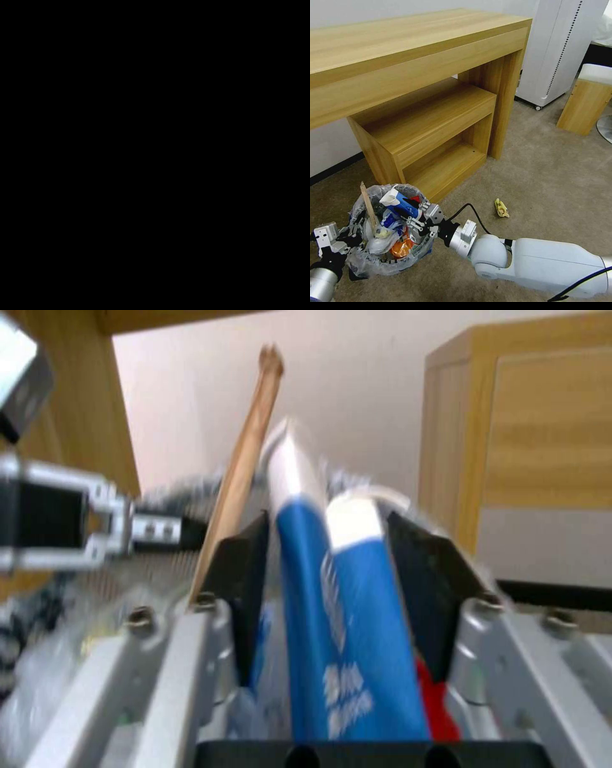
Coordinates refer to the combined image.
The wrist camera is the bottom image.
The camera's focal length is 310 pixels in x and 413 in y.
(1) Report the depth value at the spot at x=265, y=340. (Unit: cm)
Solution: 76.4 centimetres
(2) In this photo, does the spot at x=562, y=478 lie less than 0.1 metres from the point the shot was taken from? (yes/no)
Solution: No
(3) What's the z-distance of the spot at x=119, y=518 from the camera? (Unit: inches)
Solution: 6.2 inches
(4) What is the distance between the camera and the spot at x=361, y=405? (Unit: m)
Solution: 0.772 metres
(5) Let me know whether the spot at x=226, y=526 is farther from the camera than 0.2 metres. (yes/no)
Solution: No
